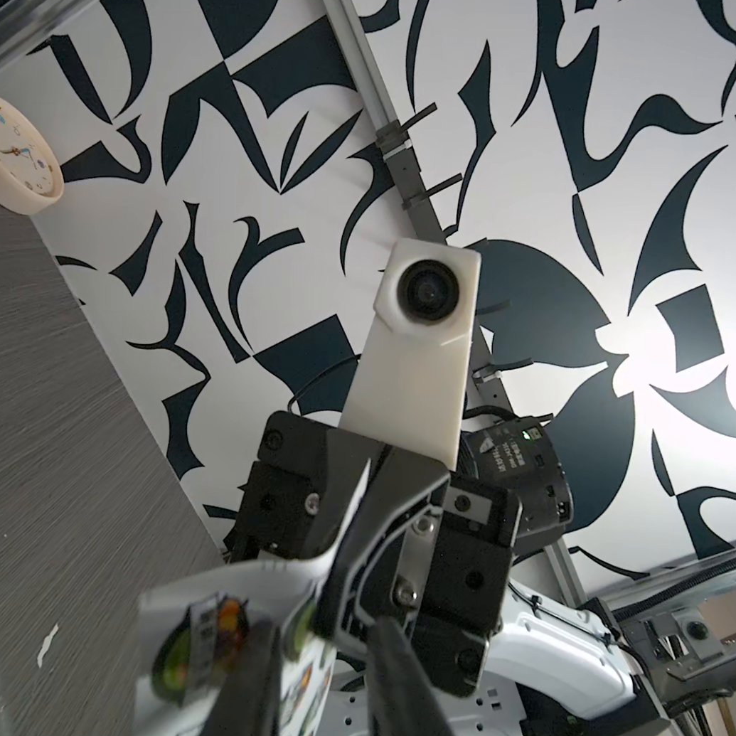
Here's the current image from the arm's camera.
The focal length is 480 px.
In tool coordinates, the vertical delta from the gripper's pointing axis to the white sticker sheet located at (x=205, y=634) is 14mm up.
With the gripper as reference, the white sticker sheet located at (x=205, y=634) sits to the left.
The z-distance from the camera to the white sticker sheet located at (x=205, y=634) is 83mm.
